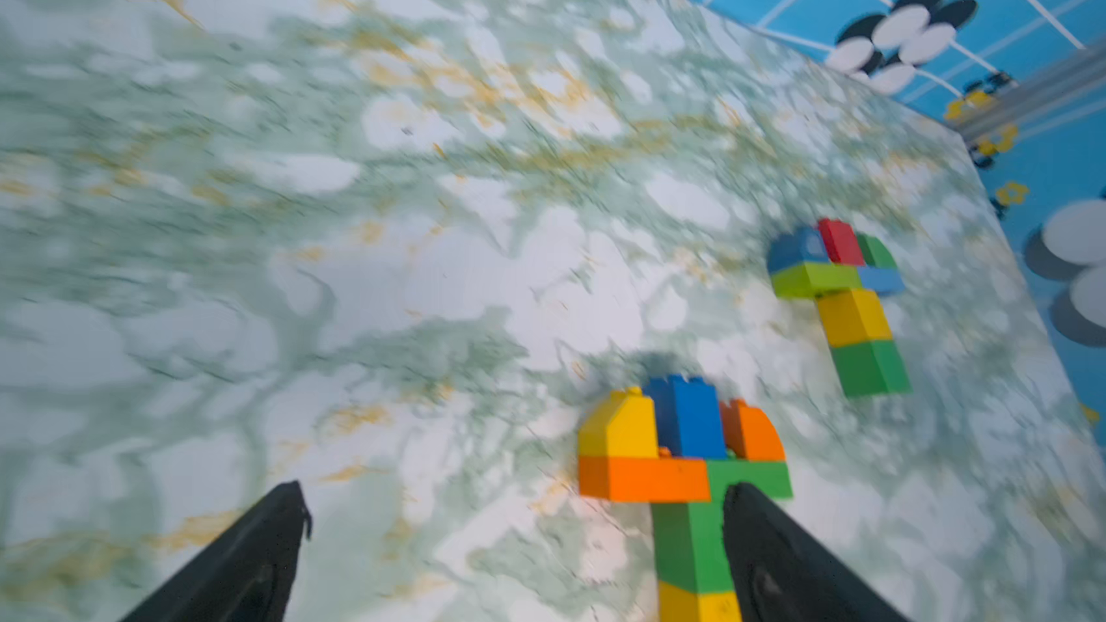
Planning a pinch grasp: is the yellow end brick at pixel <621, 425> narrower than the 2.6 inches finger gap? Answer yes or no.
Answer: yes
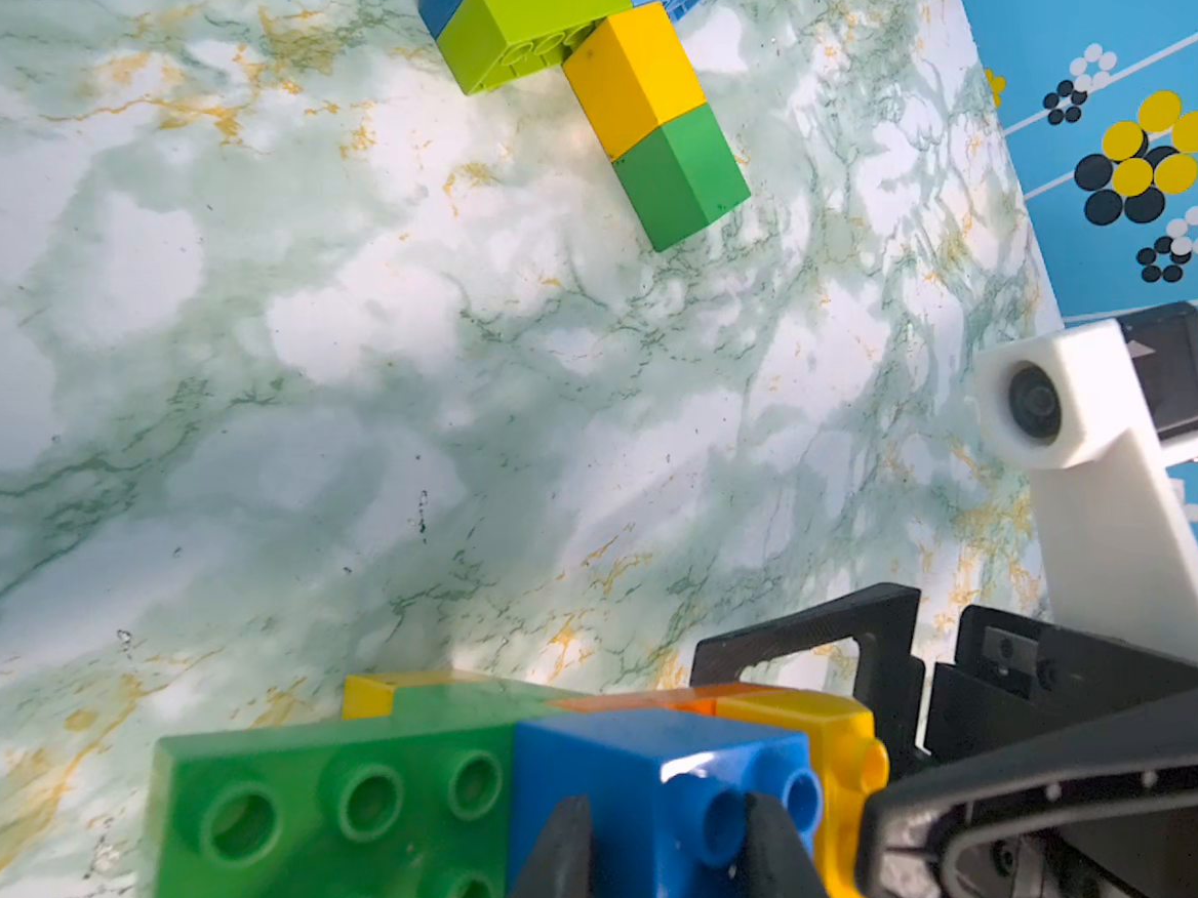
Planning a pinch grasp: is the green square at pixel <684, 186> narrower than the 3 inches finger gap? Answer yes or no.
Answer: yes
